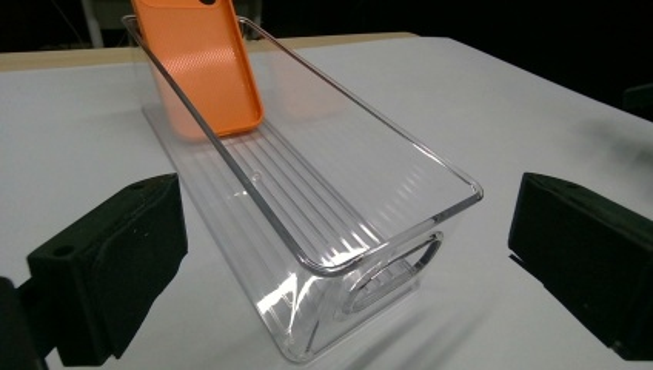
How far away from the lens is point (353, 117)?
0.213m

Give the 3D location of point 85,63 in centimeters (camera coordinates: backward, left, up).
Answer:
(-36.3, 26.3, 13.2)

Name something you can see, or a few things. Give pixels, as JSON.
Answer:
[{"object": "clear plastic tray", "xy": [324, 191]}]

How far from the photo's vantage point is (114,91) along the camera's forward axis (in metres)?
0.296

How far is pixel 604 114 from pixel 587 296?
582 millimetres

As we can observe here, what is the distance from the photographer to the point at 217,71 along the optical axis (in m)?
0.275

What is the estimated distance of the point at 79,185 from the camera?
203 mm

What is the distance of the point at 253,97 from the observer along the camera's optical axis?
0.932ft

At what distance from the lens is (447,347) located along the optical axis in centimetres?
16.5

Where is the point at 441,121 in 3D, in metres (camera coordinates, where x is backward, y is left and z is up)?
(-0.373, -0.130, 0.071)

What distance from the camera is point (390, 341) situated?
0.161m

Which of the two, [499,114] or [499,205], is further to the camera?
[499,114]

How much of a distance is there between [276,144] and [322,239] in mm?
106

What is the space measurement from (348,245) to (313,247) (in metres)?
0.022

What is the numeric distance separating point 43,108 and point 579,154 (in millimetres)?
522

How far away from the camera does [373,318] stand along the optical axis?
169 millimetres

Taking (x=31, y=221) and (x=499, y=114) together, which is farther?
(x=499, y=114)

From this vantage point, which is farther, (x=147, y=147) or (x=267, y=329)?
(x=147, y=147)
